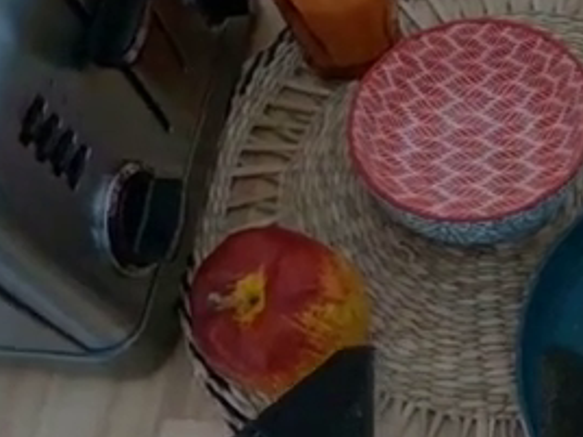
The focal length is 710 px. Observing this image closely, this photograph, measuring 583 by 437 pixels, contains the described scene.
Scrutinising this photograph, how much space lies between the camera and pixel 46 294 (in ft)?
1.047

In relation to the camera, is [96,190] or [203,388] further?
[203,388]

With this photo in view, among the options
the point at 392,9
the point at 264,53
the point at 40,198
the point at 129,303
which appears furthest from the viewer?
the point at 264,53

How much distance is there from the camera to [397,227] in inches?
15.08

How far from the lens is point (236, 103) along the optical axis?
45.8cm

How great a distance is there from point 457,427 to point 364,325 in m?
0.070

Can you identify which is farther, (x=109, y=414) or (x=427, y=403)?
(x=109, y=414)

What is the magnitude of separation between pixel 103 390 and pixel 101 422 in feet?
0.059

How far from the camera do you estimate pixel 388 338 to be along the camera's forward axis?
35.4 cm

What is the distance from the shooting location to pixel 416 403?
1.096 feet

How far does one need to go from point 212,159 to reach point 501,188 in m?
0.187

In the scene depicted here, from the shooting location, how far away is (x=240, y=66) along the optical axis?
46.8 centimetres

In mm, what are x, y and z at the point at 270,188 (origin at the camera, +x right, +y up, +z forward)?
(-10, 17, 424)

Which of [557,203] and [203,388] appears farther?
[203,388]

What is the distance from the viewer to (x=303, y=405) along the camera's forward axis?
3.23 inches

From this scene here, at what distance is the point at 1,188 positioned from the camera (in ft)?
0.928

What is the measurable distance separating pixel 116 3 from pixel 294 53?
161 mm

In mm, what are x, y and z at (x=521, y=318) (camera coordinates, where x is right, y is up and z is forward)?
(105, -45, 308)

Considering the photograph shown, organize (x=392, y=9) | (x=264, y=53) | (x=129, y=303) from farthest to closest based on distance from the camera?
(x=264, y=53) → (x=392, y=9) → (x=129, y=303)

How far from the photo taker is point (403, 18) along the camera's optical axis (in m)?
0.459

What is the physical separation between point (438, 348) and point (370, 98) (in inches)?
5.17

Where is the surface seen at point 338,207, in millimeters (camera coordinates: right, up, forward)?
(28, 6, 401)

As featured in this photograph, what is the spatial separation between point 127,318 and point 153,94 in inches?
4.46
